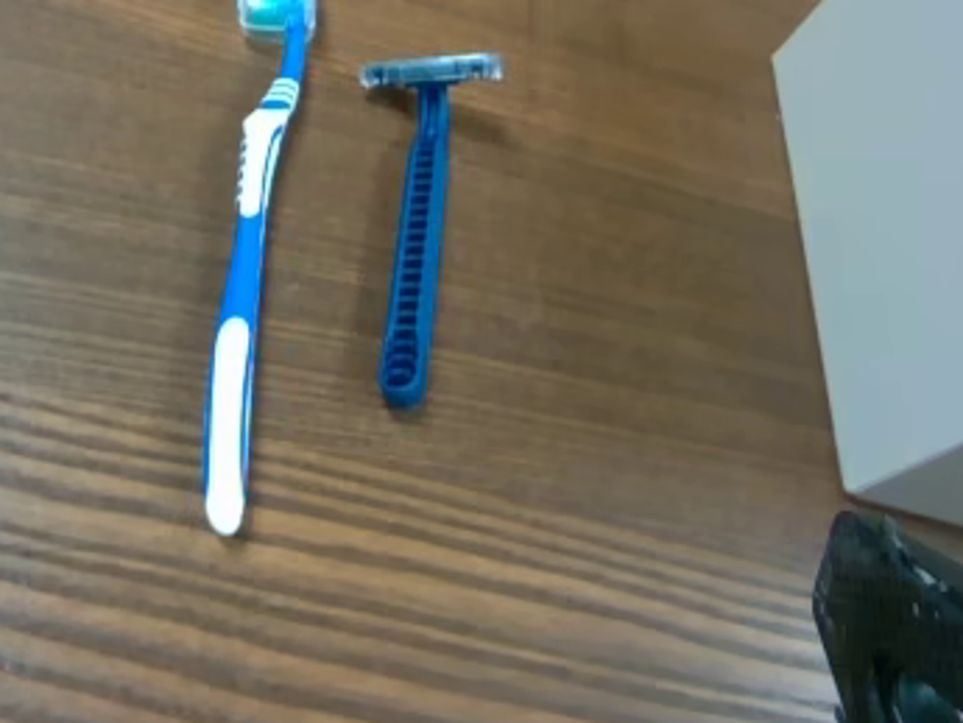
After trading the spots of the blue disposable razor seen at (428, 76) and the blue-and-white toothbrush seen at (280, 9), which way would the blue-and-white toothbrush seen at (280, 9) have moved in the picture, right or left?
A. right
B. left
A. right
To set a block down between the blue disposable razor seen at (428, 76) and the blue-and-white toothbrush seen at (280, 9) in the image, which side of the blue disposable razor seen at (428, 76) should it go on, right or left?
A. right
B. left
B. left
